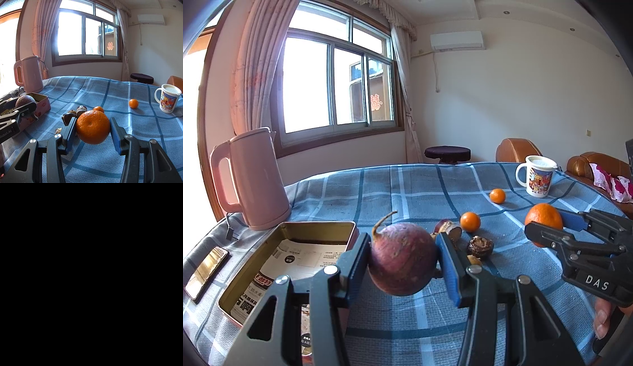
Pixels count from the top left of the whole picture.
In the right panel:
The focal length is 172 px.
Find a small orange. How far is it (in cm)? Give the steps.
Pixel: (470, 221)
Opposite edges: (470, 211), (470, 233)
Span in pixels = 233 − 211 = 22 px
Actual span ≈ 3.5 cm
Distance from the camera = focal length × actual span ÷ span in pixels = 172 × 3.5 ÷ 22 = 27.4 cm
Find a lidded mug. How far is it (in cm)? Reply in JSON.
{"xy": [536, 176], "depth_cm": 34.8}
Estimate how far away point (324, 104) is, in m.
1.252
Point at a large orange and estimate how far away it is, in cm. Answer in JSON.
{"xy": [543, 222], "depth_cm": 11.8}
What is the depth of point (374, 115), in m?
1.936
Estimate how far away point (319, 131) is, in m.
1.228
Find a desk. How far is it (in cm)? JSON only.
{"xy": [408, 185], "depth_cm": 42.3}
